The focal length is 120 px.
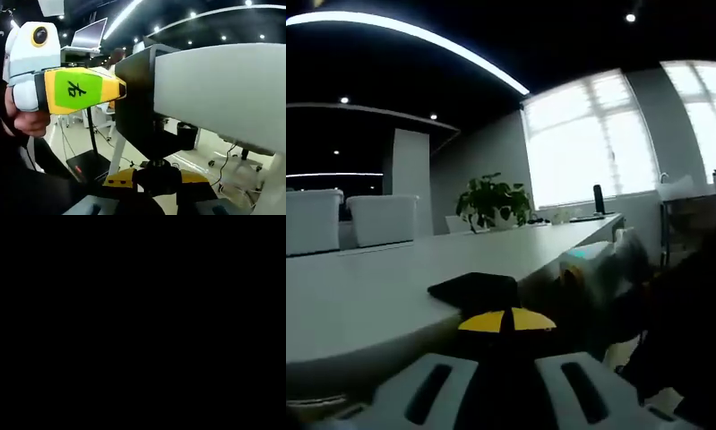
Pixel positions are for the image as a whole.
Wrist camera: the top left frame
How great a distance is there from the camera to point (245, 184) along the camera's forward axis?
594mm

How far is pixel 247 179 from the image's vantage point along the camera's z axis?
64.5 cm

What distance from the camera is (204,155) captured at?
1165mm

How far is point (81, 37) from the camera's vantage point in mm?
715

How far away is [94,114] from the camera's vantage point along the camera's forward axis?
176.8 cm

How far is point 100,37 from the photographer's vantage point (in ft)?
2.089

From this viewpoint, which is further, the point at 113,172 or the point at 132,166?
the point at 132,166

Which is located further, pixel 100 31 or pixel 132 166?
pixel 132 166

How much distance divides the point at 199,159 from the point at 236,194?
22.70 inches

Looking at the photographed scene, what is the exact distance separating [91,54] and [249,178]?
1564 mm

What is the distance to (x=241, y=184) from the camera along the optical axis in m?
0.613

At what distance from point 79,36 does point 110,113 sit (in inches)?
37.73

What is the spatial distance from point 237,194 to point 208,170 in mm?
389

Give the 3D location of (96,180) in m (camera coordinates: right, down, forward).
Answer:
(-0.353, 0.519, 0.742)

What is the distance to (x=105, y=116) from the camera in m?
1.926

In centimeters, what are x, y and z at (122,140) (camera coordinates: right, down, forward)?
(-11.9, 19.0, 70.1)
